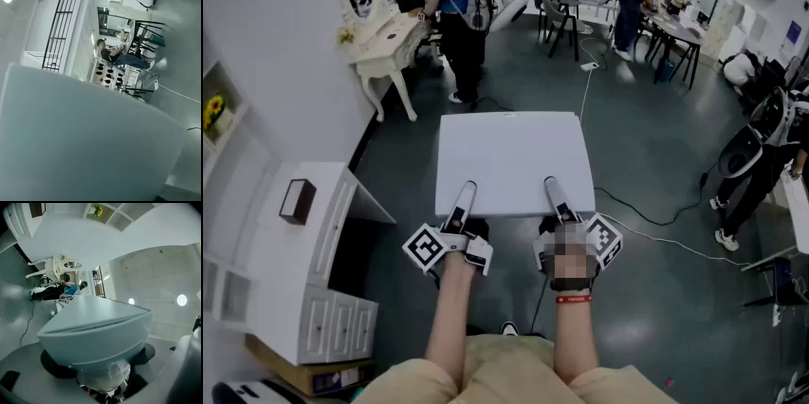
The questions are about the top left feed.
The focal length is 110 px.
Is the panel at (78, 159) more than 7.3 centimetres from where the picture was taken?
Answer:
no
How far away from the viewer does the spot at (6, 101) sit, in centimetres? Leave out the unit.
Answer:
3.5
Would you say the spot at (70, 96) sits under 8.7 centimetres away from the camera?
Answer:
yes
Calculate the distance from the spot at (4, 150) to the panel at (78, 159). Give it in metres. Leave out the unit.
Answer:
0.035
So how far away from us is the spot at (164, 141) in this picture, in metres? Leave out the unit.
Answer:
0.063
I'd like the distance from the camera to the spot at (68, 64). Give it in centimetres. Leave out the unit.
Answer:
185.4
